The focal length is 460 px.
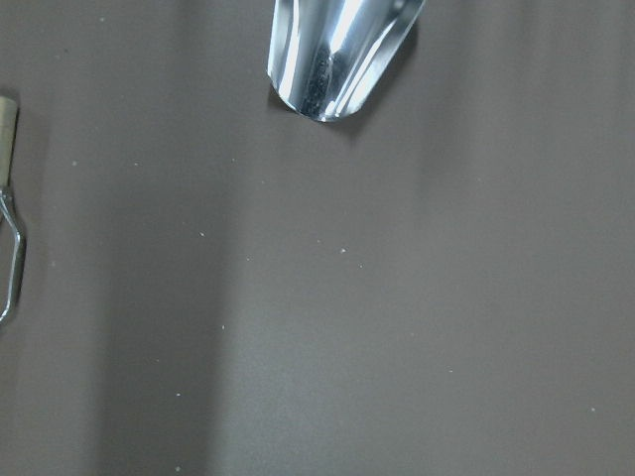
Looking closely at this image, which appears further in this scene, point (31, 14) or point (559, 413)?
point (559, 413)

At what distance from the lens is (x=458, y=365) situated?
1.132 ft

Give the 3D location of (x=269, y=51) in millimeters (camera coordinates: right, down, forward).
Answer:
(-36, -134, 331)

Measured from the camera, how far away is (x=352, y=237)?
338 millimetres

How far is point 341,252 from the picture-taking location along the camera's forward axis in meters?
0.338

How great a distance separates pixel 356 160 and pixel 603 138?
185mm

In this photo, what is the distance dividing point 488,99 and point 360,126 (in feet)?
0.316

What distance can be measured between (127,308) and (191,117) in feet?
0.483

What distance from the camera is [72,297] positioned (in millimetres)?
334

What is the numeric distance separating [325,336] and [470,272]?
0.388ft

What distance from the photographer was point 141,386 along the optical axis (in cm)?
33.8

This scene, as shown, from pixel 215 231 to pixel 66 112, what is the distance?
0.444ft

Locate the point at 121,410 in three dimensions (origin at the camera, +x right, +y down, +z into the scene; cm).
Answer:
(-14.6, 12.8, 33.8)

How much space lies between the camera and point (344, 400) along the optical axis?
0.343m

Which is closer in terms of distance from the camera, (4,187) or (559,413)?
(4,187)

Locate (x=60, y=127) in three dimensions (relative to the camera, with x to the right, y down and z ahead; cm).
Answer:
(-18.5, -7.8, 32.8)

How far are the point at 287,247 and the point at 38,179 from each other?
185mm

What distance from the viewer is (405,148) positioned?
0.336 meters

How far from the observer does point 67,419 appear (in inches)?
13.28

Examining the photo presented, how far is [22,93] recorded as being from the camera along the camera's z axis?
32.6 centimetres
